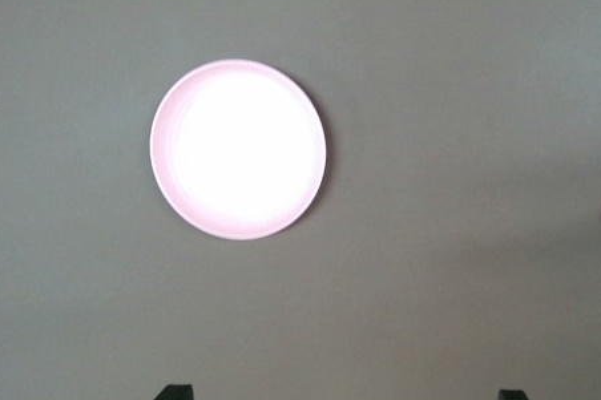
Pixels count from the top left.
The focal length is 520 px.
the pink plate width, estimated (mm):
197
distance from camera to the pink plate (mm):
593
